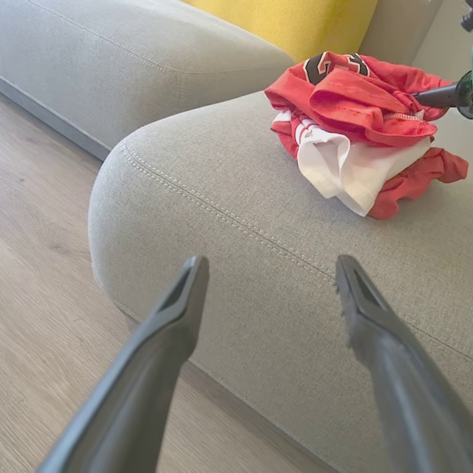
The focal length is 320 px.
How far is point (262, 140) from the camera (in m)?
0.397
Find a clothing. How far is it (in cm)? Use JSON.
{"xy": [351, 112], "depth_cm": 29.9}
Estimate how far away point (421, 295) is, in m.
0.289
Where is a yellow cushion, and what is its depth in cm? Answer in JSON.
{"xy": [310, 27], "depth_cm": 92.9}
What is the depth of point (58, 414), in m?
0.419
